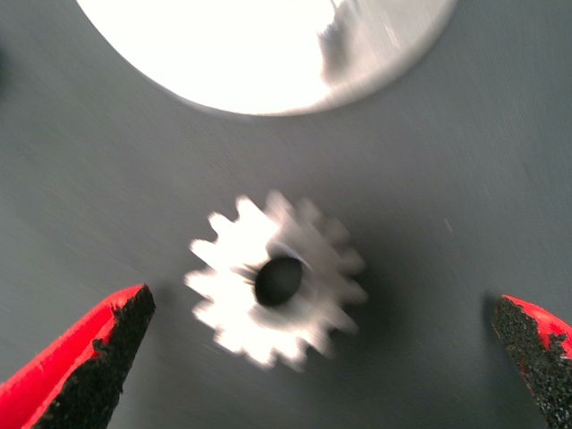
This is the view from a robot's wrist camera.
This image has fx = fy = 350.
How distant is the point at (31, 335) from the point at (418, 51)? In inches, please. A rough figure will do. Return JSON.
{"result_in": 6}

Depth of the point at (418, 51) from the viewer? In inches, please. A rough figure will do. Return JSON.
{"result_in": 4}

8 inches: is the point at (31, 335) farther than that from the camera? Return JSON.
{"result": false}

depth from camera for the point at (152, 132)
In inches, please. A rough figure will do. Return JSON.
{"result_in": 5}

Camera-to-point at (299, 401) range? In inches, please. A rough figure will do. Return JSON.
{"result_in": 4}

